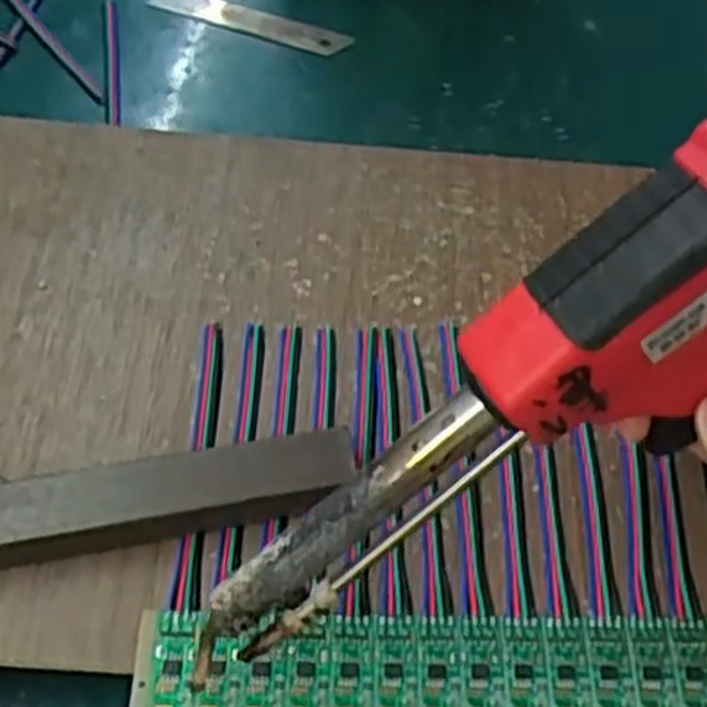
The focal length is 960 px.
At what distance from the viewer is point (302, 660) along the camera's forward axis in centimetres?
27.1

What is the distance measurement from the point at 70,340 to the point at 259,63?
190 millimetres

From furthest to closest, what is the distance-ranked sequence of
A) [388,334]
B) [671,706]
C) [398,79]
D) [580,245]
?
[398,79]
[388,334]
[671,706]
[580,245]

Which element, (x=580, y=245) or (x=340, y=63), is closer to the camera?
(x=580, y=245)

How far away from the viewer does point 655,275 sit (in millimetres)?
202

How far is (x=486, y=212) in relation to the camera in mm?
359

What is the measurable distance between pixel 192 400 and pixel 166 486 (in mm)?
42

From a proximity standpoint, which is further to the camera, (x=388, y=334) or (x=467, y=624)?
(x=388, y=334)

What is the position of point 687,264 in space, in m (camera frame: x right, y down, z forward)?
(0.070, -0.019, 0.200)

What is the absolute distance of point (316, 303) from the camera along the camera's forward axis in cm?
33.4

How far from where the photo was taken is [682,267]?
201 millimetres

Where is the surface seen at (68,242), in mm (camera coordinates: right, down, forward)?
(-101, -39, 343)

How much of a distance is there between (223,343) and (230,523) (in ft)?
0.21

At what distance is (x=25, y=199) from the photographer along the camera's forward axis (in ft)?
1.16

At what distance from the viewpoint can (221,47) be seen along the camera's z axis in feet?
1.50

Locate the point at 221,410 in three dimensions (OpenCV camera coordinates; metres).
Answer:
(-0.042, 0.018, 0.312)

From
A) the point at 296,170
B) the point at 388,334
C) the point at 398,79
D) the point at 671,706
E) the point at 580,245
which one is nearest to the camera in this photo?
the point at 580,245

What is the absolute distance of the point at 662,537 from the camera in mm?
292

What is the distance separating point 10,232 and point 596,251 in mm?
221

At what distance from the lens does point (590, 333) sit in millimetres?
205

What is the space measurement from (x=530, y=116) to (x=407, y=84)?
0.195 ft

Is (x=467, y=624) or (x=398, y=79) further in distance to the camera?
(x=398, y=79)

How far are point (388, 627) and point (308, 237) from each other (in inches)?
5.58
